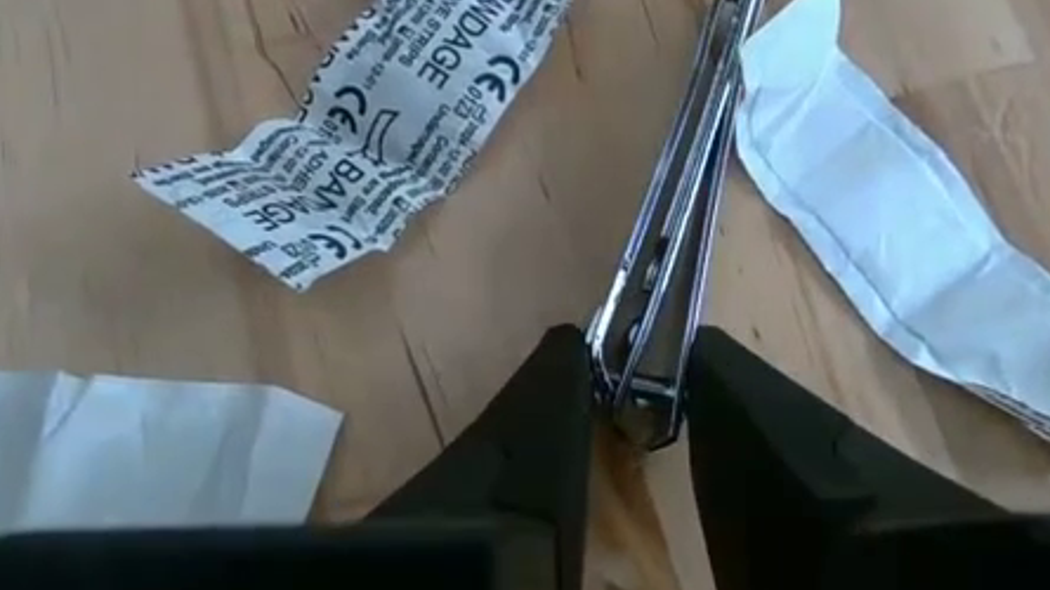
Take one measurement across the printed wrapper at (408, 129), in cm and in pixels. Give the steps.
Actual size ≈ 2.9 cm
Edges: (335, 42), (456, 187)
Apparent size = √((456 − 335)² + (187 − 42)²) = 189 px
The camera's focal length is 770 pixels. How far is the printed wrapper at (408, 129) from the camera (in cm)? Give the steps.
Distance = focal length × actual size ÷ apparent size = 770 × 2.9 ÷ 189 = 11.8 cm
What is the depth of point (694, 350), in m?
0.10
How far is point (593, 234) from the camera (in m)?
0.12
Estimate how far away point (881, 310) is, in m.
0.11
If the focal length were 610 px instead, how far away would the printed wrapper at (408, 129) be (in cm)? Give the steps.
Distance = focal length × actual size ÷ apparent size = 610 × 2.9 ÷ 189 = 9.4 cm
